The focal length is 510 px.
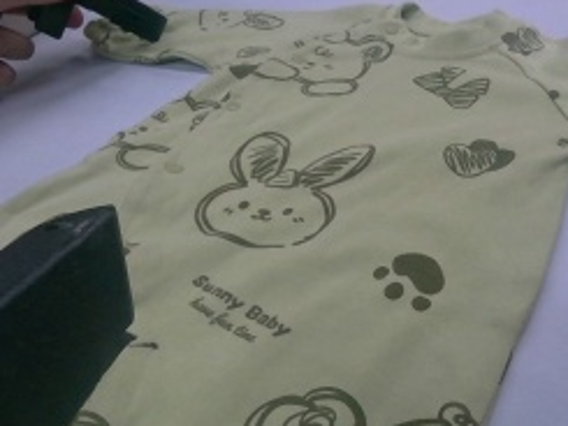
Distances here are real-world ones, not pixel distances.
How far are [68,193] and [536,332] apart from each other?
0.804ft

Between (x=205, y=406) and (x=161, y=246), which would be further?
(x=161, y=246)

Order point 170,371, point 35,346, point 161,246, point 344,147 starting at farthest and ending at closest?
point 344,147
point 161,246
point 170,371
point 35,346

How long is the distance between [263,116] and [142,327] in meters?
0.152

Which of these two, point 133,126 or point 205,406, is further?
point 133,126

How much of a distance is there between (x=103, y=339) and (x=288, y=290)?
5.06 inches

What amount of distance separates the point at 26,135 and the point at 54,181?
77 millimetres

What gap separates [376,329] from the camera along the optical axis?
0.181m

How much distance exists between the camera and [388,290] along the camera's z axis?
0.194m

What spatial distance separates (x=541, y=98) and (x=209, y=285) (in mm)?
201

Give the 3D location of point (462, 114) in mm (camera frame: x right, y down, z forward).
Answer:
(98, -54, 269)

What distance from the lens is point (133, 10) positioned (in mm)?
400

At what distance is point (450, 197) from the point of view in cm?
22.3

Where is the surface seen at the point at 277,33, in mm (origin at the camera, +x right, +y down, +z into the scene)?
(-4, -140, 401)

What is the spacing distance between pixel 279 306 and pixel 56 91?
290 millimetres

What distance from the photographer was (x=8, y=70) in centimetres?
39.5

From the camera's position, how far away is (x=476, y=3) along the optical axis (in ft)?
1.227

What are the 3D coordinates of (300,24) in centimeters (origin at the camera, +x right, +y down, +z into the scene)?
(1.4, -14.9, 40.4)

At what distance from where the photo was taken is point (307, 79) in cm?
33.2

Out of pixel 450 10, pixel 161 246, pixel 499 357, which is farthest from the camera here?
pixel 450 10

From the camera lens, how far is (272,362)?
182 mm

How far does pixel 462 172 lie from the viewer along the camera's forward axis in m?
0.234

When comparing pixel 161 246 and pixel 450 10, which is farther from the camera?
pixel 450 10
